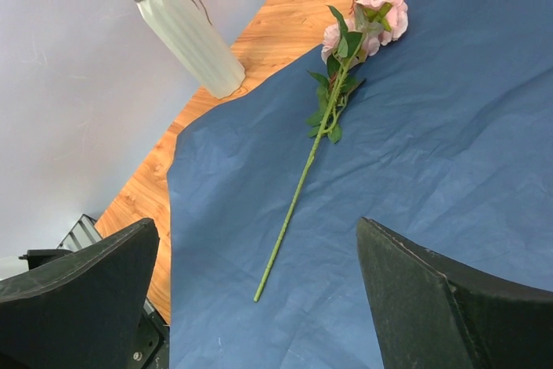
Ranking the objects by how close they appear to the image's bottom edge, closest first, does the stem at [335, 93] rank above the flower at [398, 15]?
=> yes
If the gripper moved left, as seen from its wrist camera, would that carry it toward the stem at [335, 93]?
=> no
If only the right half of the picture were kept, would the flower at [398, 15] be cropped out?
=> no
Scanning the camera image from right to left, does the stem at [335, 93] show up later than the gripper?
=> no
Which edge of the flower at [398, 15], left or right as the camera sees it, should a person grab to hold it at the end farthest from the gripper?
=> right
